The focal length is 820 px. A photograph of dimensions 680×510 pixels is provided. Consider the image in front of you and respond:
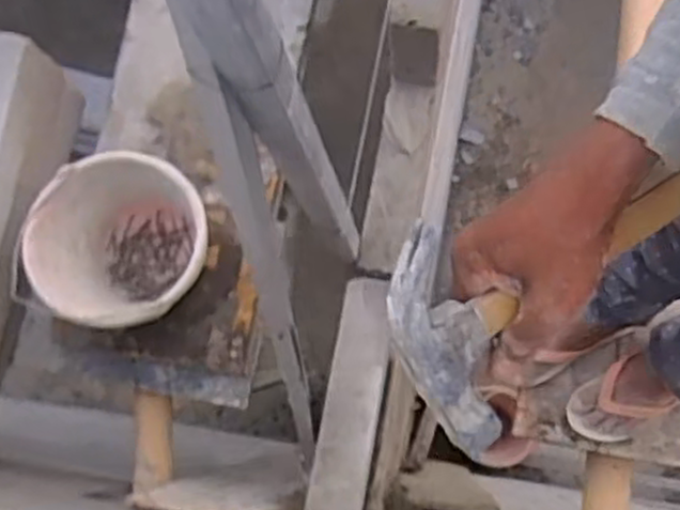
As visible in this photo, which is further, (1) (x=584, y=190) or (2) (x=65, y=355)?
(2) (x=65, y=355)

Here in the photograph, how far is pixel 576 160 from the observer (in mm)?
415

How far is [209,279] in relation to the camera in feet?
4.343

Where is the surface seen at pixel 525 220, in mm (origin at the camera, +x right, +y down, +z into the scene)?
(100, -18, 426)

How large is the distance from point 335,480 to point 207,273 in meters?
0.380

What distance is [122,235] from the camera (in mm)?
1376

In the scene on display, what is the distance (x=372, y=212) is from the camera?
1285 millimetres

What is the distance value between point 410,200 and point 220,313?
0.350 metres

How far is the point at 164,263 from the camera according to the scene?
135.4 cm

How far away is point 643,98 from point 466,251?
122mm

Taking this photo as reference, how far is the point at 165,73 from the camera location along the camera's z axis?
4.688 feet

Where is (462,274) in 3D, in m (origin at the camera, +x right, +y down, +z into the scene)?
(0.071, 0.011, 0.460)

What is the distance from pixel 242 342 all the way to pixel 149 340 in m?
0.149

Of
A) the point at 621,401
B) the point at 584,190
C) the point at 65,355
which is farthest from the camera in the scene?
the point at 65,355

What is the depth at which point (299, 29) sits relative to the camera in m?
1.428

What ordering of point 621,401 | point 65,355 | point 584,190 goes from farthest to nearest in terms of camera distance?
point 65,355
point 621,401
point 584,190

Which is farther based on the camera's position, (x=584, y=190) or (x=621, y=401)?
(x=621, y=401)

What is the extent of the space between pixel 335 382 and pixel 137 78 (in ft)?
2.056

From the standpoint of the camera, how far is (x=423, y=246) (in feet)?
1.409

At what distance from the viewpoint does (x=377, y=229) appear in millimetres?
1293

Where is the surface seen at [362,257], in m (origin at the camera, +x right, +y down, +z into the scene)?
(0.041, 0.003, 1.288)

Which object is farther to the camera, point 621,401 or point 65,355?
point 65,355

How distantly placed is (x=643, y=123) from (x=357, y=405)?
87.5cm
